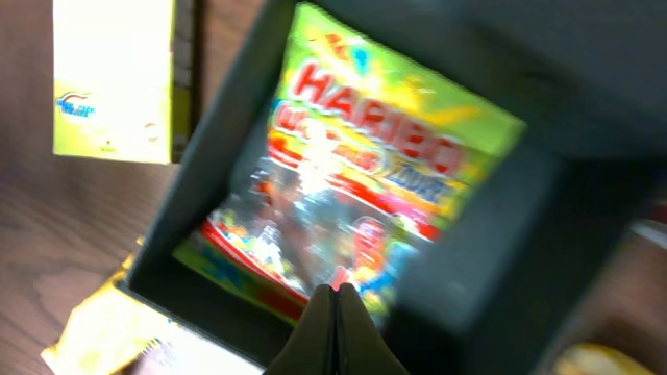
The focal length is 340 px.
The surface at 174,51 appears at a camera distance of 20.2 cm.
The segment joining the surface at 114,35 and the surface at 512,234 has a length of 28.1 cm.
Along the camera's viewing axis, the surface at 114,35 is 20.0 cm out.
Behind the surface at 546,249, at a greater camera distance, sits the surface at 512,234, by 3.0 cm.
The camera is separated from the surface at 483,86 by 18.9 cm.
